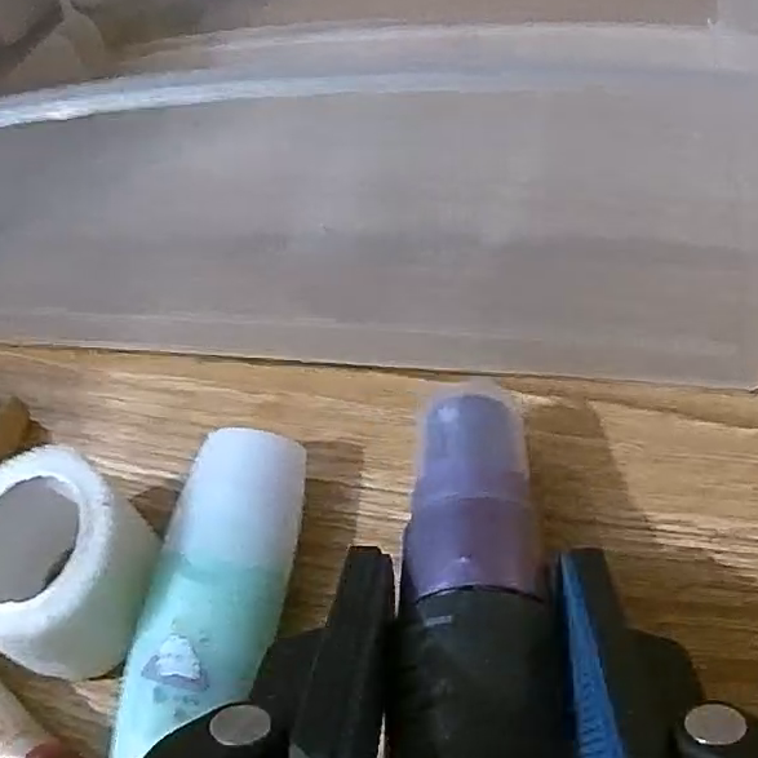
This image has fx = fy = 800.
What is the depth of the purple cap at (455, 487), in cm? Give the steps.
Real span ≈ 1.8 cm
Endpoints: (414, 489), (530, 486)
Apparent span = √((530 - 414)² + (489 - 486)²) = 116 px
Depth = focal length · real span / apparent span = 800 · 1.8 / 116 = 12.4 cm
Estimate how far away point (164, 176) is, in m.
0.128
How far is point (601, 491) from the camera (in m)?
0.147
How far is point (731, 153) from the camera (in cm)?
10.7
